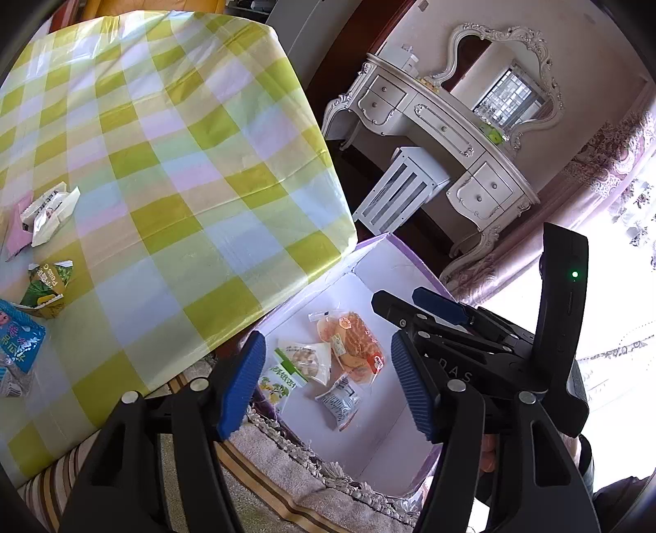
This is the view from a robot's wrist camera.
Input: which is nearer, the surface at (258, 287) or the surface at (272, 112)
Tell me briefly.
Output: The surface at (258, 287) is closest.
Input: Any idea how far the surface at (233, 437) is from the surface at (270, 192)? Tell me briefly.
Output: I'd say 0.239 meters.
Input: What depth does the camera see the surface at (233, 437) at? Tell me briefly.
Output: Looks like 0.120 meters.
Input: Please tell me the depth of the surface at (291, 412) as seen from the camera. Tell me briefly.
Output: It's 0.276 meters away.
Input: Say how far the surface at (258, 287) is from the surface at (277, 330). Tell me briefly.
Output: Approximately 0.144 meters.
